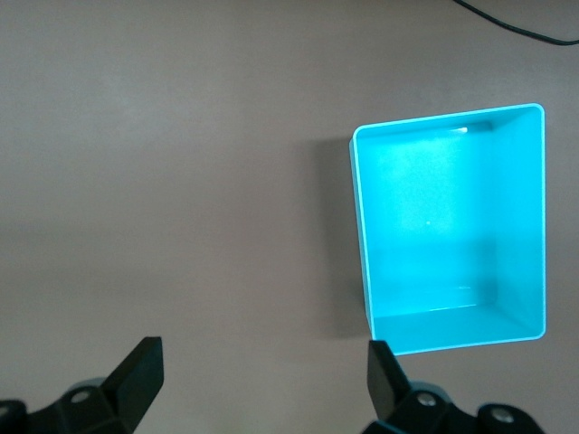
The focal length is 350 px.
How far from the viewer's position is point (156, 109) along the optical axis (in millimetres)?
537

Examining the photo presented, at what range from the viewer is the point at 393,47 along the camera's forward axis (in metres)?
0.52

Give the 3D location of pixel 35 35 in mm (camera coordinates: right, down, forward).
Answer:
(-384, -274, 521)

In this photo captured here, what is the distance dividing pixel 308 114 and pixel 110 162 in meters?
0.32

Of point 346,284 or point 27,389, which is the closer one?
point 346,284

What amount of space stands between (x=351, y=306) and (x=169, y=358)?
1.075 ft

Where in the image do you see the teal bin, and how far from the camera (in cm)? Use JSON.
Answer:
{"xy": [515, 226], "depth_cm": 54.2}

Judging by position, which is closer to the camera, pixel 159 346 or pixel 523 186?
pixel 159 346

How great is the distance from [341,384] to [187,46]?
608 millimetres

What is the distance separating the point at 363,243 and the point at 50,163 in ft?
1.65

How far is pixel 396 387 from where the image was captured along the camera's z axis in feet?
0.37

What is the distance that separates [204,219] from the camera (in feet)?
1.85

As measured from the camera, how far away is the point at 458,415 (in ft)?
0.34

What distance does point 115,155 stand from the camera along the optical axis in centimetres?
54.9

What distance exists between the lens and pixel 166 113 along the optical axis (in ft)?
1.76

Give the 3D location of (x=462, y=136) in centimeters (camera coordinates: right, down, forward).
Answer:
(26.4, -12.7, 53.8)

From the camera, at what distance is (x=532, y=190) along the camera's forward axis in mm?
500

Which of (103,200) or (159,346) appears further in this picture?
(103,200)
